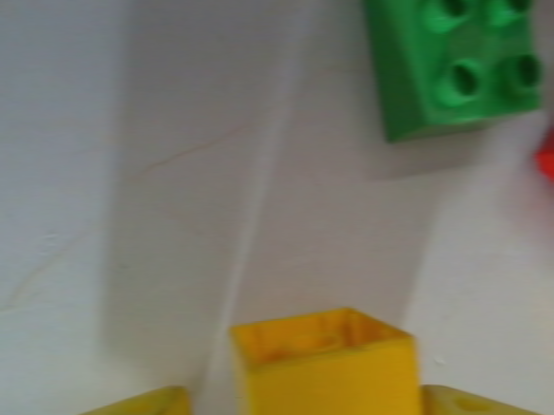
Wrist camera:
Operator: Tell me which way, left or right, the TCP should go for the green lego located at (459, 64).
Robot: Right
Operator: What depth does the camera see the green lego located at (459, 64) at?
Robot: Approx. 8.6 cm
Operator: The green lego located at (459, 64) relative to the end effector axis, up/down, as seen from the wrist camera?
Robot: Up by 7.0 cm
